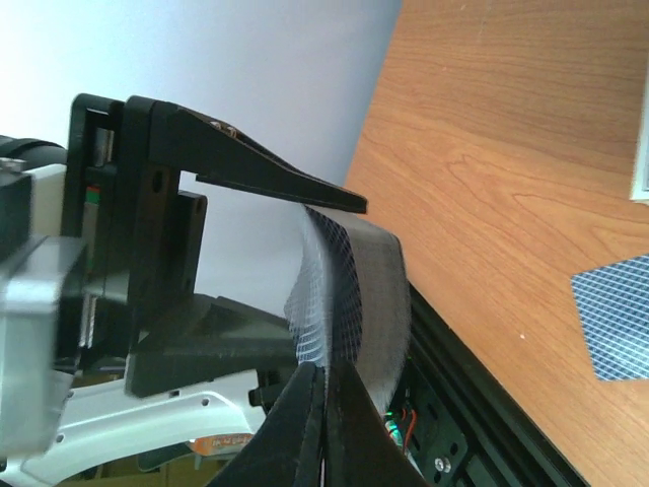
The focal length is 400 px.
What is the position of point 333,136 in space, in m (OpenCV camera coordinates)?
(0.012, -0.153, 0.574)

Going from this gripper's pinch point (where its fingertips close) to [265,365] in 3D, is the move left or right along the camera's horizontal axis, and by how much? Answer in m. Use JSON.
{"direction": "left", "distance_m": 0.025}

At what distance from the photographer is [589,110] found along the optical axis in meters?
0.247

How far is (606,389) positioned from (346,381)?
219 mm

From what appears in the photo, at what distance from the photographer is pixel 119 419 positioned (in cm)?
30.0

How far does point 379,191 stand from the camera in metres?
0.473

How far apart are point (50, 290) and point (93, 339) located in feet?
0.246

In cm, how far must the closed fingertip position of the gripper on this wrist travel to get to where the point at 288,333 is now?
7.5

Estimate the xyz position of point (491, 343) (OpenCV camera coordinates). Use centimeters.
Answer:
(12.5, 7.6, 29.8)

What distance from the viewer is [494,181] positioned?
31.3cm

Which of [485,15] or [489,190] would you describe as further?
[485,15]

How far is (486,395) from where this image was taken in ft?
0.989

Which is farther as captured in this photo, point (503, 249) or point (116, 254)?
point (503, 249)

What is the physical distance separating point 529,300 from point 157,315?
23.7cm

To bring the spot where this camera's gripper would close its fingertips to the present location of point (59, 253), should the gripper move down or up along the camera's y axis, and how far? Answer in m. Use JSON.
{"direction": "up", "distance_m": 0.031}

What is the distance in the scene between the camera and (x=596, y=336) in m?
0.228

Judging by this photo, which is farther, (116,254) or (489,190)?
(489,190)

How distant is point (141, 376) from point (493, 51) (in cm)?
34.7

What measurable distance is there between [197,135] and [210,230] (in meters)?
0.477

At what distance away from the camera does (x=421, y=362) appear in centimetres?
37.2

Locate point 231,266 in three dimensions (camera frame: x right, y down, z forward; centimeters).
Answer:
(-14.8, 3.7, 62.9)

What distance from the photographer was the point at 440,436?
0.327 m

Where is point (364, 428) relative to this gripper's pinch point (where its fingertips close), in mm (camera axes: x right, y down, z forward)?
(5, -5, -33)

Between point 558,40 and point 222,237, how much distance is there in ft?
1.558

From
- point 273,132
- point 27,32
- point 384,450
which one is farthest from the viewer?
point 273,132

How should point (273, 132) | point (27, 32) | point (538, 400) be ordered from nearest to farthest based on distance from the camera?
1. point (538, 400)
2. point (27, 32)
3. point (273, 132)

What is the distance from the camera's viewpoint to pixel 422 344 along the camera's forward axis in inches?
14.95
